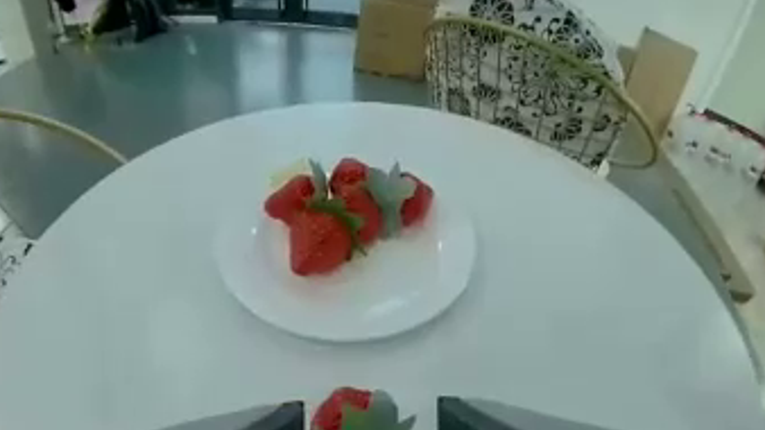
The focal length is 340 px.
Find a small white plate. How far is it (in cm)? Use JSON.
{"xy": [392, 290], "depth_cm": 17.4}
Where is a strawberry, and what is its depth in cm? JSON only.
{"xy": [331, 426], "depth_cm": 10.1}
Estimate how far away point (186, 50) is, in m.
2.508
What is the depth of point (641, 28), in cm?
224.1
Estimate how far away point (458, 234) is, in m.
0.209
